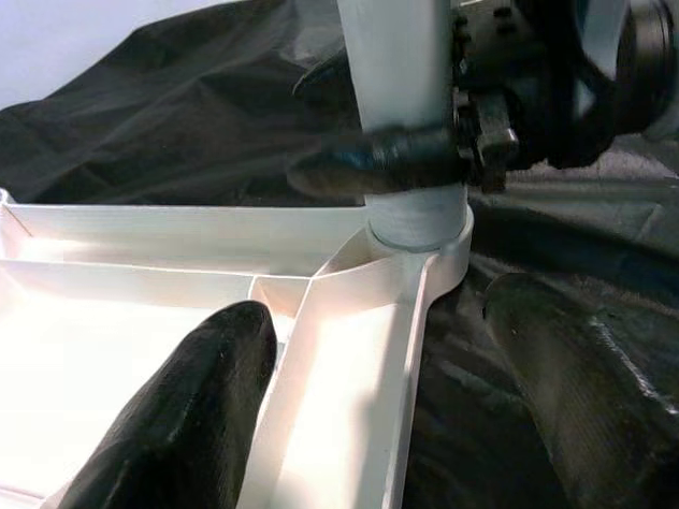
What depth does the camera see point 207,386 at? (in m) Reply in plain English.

The z-distance from the camera to point 207,386 is 0.066 meters.

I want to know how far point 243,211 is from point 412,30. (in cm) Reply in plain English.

Going straight from point 243,211 to point 412,30 covers 14.1 centimeters.

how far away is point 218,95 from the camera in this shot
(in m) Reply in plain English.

The distance from the camera to point 218,95 is 0.406 meters.

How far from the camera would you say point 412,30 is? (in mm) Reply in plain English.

The range from the camera to point 412,30 is 144 millimeters.

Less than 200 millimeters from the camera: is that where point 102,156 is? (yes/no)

No.

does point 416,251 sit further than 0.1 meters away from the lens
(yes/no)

Yes.

